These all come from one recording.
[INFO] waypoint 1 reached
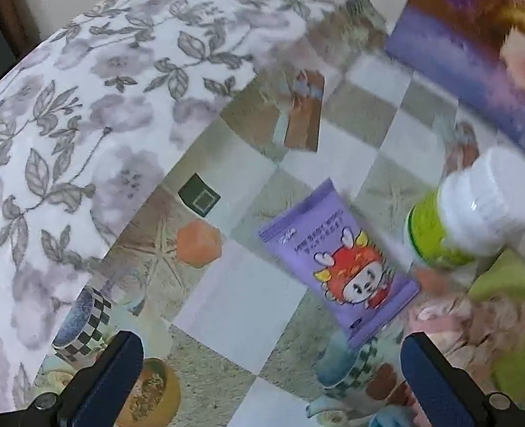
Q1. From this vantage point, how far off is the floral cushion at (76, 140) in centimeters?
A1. ~24.3 centimeters

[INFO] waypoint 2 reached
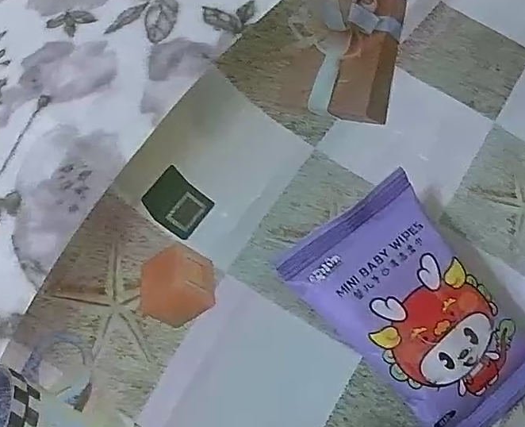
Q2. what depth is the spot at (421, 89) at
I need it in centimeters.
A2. ~23.2 centimeters

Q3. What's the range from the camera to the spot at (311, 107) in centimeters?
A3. ~22.2 centimeters

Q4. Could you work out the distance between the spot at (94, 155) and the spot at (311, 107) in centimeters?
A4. ~10.5 centimeters

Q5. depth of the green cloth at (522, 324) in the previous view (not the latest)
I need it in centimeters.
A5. ~16.9 centimeters

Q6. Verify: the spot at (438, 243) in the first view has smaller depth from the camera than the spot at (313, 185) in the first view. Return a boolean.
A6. true

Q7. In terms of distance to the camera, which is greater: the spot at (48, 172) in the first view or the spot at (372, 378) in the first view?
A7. the spot at (48, 172) in the first view

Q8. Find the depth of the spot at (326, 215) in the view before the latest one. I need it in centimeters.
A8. ~20.4 centimeters

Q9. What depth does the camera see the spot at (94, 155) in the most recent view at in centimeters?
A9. ~22.8 centimeters

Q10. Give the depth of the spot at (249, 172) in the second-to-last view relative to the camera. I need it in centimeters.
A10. ~22.9 centimeters

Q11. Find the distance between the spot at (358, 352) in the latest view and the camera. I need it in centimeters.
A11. ~18.0 centimeters

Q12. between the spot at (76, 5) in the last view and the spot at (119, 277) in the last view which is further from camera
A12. the spot at (76, 5) in the last view

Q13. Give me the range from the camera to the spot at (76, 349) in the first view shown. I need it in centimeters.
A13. ~16.1 centimeters

